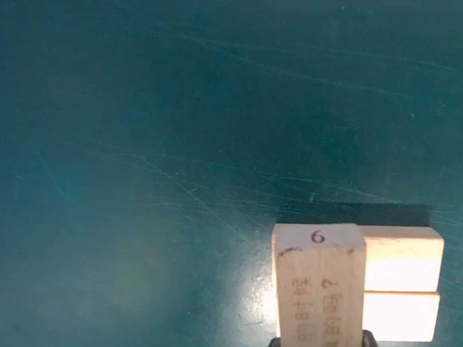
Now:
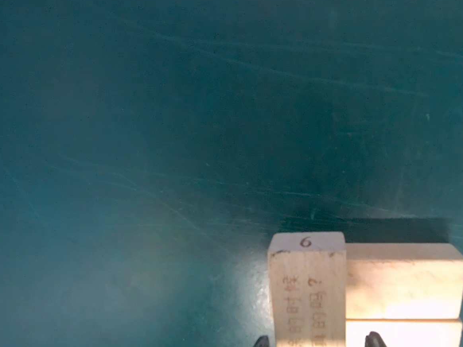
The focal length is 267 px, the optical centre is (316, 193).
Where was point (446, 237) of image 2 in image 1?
[427, 222]
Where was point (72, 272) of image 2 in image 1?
[88, 247]
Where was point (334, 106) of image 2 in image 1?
[333, 104]
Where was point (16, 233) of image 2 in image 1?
[38, 208]
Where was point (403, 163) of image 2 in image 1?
[391, 155]
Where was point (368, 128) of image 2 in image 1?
[361, 124]
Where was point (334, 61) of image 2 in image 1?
[334, 65]
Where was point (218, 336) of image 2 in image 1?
[221, 309]
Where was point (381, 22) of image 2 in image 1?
[374, 34]
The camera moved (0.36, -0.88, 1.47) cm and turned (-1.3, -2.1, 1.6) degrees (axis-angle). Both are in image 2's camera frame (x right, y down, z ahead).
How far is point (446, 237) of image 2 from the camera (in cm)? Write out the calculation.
Same point in image 1: (427, 222)
Lens distortion: small
Corrected for the turn = (427, 222) rotated by (1.3, 2.1, -1.6) degrees = (439, 213)
Shift in y = 213 - 237 = -24 px
Pixels from centre = 213 - 193 = 20 px
Depth = (focal length * move down - pixels from centre * move ahead) / shift = (267 * (-0.88) - 20 * 1.47) / (-24) = (-234.96 - 29.4) / (-24) = -264.36 / (-24) = 11.0 cm
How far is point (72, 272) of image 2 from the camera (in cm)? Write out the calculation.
Same point in image 1: (88, 247)
Lens distortion: small, but non-square pixels can throw off triangulation
Depth ~ 11.8 cm
